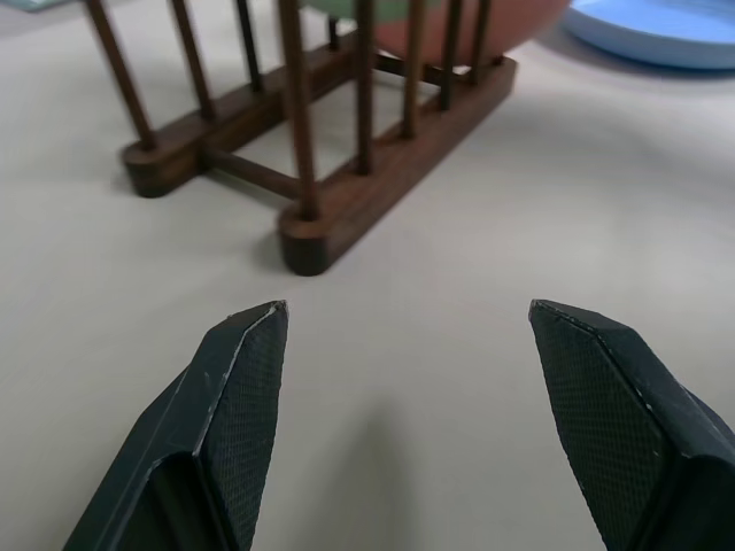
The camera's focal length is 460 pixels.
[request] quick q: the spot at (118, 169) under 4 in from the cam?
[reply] No.
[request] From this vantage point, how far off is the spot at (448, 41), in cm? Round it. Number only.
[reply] 20
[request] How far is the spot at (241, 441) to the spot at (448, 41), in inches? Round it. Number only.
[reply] 8
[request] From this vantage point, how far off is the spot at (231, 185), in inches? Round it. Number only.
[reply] 9
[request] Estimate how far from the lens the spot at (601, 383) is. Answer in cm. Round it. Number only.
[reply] 7
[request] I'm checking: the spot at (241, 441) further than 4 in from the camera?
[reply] No.
